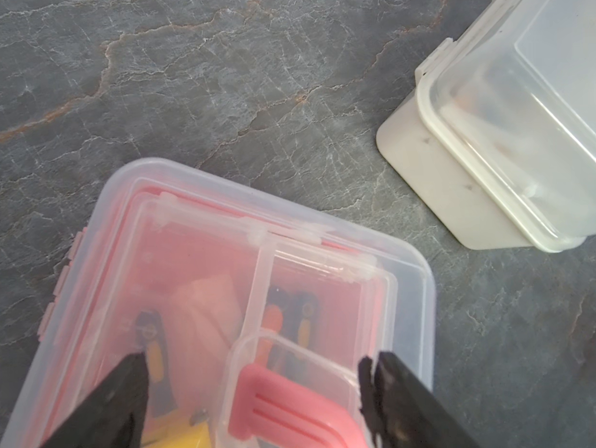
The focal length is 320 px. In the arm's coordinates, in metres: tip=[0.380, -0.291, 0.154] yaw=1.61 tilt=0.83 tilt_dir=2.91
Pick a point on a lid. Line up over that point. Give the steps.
Lid: pixel (562, 103)
Going straight down, the gripper lands at: (196, 335)
Offset right in the image ≈ 0.189 m
Offset up in the image ≈ 0.121 m
Image right, in the arm's axes = (cos(yaw), sin(yaw)) = (cos(1.61), sin(1.61)) = (-0.039, 0.999)
Image up, in the arm's axes = (-sin(yaw), cos(yaw)) = (-0.999, -0.039)
Move = offset right * image right + offset up * image up = 0.189 * (-0.039, 0.999) + 0.121 * (-0.999, -0.039) = (-0.128, 0.184) m
New position = tip + move = (0.380, -0.291) + (-0.128, 0.184) = (0.252, -0.107) m
Length of the move = sqrt((-0.128)^2 + 0.184^2) = 0.224 m
Lined up before moving (within 0.02 m)? 0.224 >= 0.02, so no
